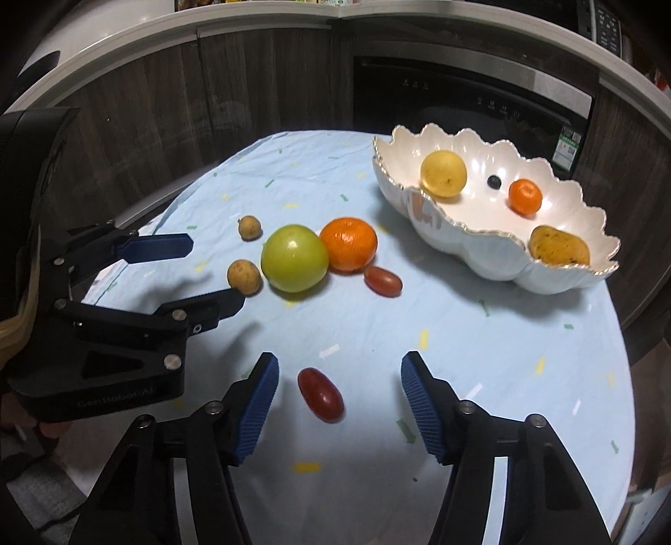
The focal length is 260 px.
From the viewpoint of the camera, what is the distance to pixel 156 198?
442 mm

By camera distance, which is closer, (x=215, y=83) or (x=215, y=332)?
(x=215, y=332)

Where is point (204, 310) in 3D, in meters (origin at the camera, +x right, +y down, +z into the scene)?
(-0.068, 0.011, 0.117)

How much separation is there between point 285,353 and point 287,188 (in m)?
0.211

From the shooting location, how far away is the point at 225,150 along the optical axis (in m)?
0.501

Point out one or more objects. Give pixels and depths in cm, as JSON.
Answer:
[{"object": "dark berry", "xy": [494, 180], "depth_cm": 29.0}, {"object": "white scalloped bowl", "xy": [461, 243], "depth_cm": 16.0}, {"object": "green apple", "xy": [294, 258], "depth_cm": 16.5}]

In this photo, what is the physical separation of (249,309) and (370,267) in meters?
0.095

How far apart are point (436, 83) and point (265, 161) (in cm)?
42.5

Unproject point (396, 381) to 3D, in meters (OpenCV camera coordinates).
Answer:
(0.034, 0.056, 0.146)

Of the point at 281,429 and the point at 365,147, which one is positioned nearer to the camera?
the point at 281,429

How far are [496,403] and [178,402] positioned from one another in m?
0.203

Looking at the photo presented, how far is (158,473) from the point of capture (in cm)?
4.7

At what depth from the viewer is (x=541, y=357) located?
14.6 cm

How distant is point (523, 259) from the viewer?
0.130 metres

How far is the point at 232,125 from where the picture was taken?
0.469 meters

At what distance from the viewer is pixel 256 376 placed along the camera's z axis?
9.4 cm

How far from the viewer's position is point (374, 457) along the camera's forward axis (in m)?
0.117

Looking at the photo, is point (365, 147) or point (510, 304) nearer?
point (510, 304)
